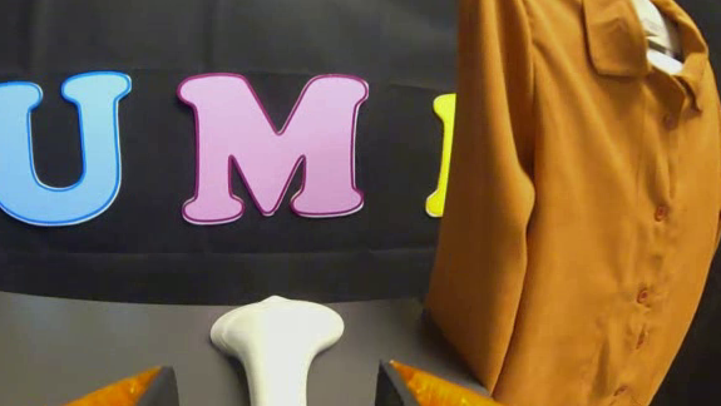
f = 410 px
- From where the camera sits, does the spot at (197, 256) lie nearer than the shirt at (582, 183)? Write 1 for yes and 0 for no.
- 0
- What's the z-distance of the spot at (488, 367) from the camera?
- The spot at (488, 367) sits about 0.288 m away.
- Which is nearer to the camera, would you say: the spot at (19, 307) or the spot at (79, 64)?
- Going with the spot at (19, 307).
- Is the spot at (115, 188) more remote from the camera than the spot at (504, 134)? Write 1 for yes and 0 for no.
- 1
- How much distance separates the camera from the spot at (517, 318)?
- 0.282 m from the camera.
